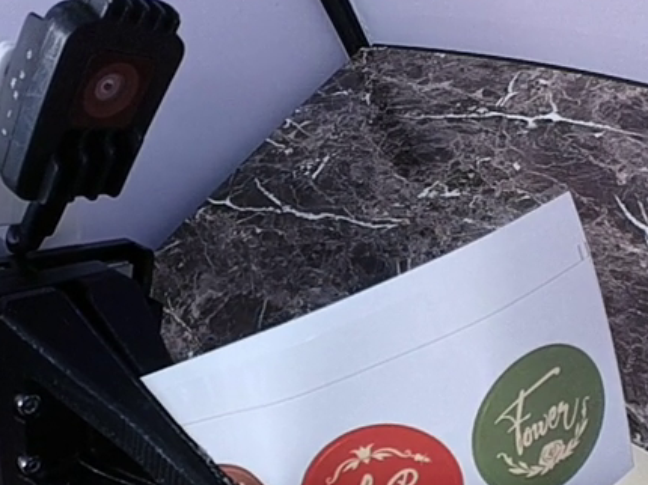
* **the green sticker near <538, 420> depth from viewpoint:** 0.089 m
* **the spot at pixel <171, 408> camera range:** 0.109 m
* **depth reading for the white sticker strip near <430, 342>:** 0.089 m
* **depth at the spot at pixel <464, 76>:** 0.619 m
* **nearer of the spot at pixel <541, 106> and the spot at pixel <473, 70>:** The spot at pixel <541, 106>
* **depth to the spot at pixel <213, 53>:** 0.657 m
